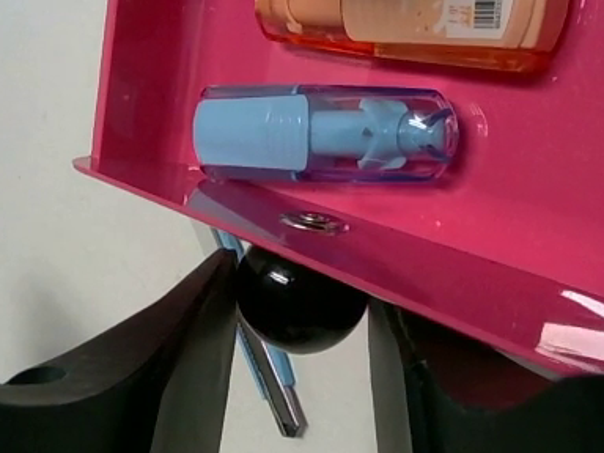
How far away from the viewer does the blue capped marker at (323, 134) sit? (Unit: centimeters)
The camera's distance to the blue capped marker at (323, 134) comes out to 13.7 centimetres.

Estimate how far from the lens the orange capped marker at (417, 0) is. (Unit: centimeters)
The range from the camera to the orange capped marker at (417, 0) is 12.7 centimetres.

How far is the spot at pixel (214, 274) from me, looking through this camera? (Unit: centimeters)
The camera's distance to the spot at pixel (214, 274) comes out to 12.6 centimetres.

If I'm looking through this camera, how far away is the spot at pixel (112, 148)? (Unit: centimeters)
Along the camera's viewing axis, the spot at pixel (112, 148) is 18.8 centimetres out.

